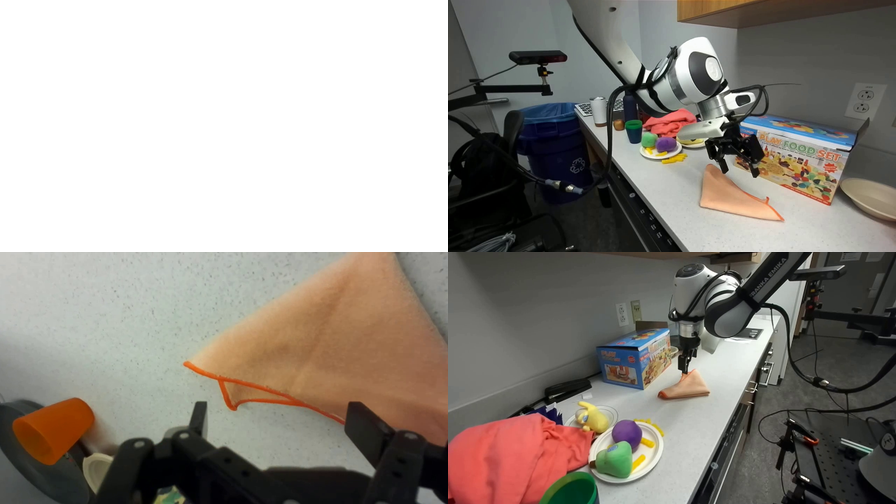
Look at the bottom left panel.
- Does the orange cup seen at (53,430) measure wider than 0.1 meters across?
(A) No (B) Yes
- (A) No
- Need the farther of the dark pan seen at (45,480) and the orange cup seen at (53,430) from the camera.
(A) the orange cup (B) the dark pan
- (B) the dark pan
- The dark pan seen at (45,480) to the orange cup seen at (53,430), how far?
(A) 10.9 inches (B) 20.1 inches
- (A) 10.9 inches
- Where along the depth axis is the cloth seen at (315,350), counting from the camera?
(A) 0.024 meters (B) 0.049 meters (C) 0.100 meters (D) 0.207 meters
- (D) 0.207 meters
